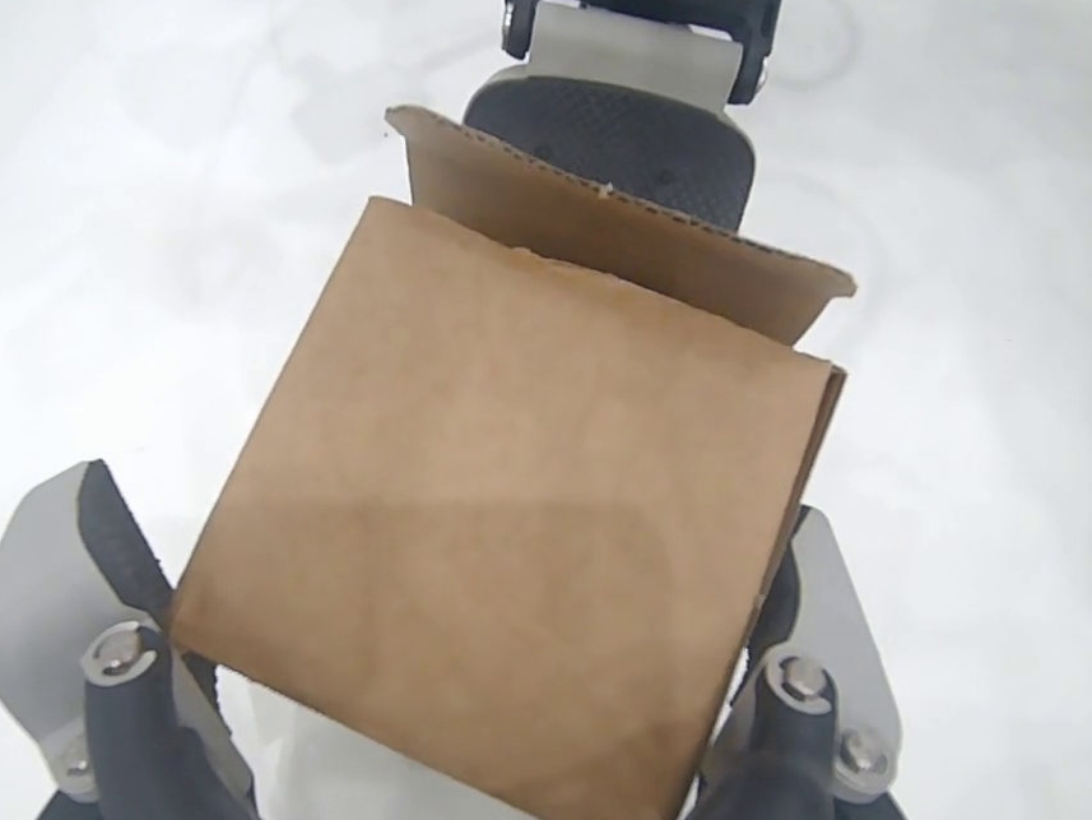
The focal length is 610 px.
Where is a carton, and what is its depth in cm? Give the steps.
Location: (511, 514)
Edge pixels: (261, 413), (751, 619)
Size in the image = √((751 - 261)² + (619 - 413)²) = 532 px
True size ≈ 8.3 cm
Distance from the camera = focal length × true size / size in the image = 610 × 8.3 / 532 = 9.5 cm
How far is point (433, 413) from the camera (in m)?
0.100
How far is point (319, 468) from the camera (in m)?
0.096
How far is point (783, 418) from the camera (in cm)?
9.8
